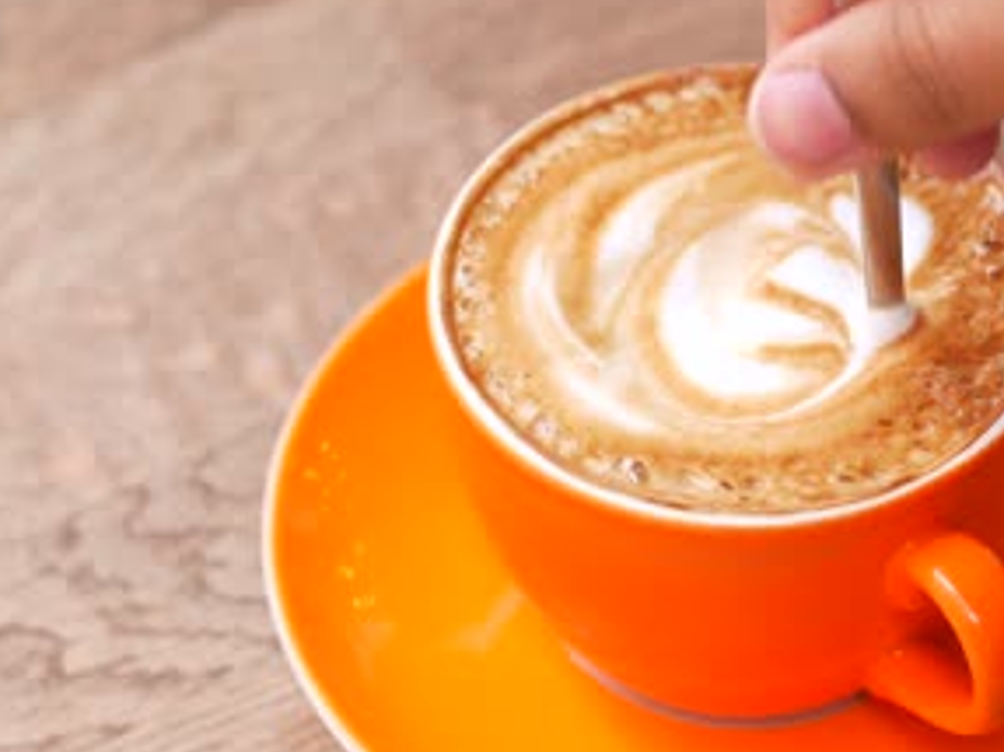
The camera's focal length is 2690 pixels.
Prompt: What's the range from the camera to the cup handle (cm)? Format: JSON
Response: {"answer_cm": 38.9}

Prompt: What's the depth to the rim of cup near 687,512 (cm)? Format: JSON
Response: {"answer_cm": 39.1}

Prompt: Say which is more distant from the camera: pixel 316,131 or the orange coffee cup near 771,575. Format: JSON
Response: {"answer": "pixel 316,131"}

Prompt: Pixel 956,1 vs the latte in cup near 732,309, which is nearer the lens? Format: JSON
Response: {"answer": "pixel 956,1"}

Prompt: Say how far the orange coffee cup near 771,575 is from the latte in cup near 732,309. Measure in cm. Format: JSON
Response: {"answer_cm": 5.4}

Prompt: I want to know how far pixel 620,169 is from the camera. Measure in cm. Format: JSON
Response: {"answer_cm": 45.0}

